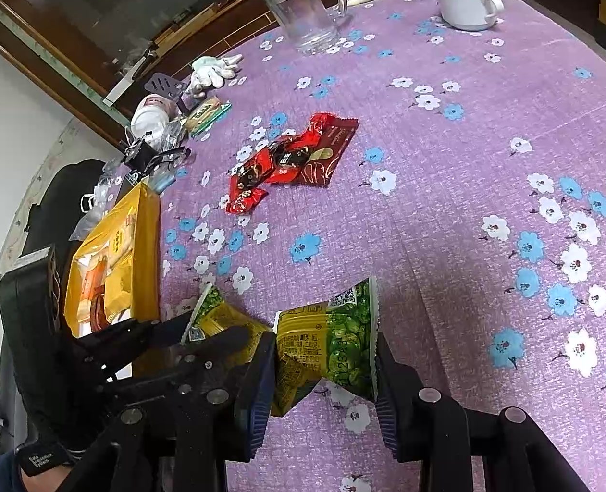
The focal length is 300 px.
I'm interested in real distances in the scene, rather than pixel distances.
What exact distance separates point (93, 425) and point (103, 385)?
0.120 ft

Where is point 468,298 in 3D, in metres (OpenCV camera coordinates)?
(0.100, 0.031, 0.157)

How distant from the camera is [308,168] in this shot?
26.2 cm

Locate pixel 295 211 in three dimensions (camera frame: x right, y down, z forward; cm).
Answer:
(-0.6, -3.1, 26.2)

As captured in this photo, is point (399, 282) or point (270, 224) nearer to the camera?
point (399, 282)

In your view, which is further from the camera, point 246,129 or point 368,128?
point 246,129

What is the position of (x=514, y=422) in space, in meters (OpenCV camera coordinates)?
(0.057, 0.047, 0.054)

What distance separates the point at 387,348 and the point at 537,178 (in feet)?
0.577

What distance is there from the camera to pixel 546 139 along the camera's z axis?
16.8 centimetres

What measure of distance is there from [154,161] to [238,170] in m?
0.228

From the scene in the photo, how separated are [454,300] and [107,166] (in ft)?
4.686

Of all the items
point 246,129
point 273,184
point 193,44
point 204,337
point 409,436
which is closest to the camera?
point 409,436

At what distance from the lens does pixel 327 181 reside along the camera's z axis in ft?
0.842

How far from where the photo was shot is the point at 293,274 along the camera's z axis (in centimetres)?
23.2

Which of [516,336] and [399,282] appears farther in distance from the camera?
[399,282]

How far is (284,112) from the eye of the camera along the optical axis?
34.8cm

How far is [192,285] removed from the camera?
0.277 m

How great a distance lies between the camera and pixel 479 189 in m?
0.184

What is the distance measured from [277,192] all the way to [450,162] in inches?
6.36

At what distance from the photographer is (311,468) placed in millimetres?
150

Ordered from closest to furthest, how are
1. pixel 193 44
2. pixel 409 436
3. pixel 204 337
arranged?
pixel 409 436, pixel 204 337, pixel 193 44

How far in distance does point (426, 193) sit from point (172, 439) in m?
0.213

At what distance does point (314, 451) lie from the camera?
0.156 m
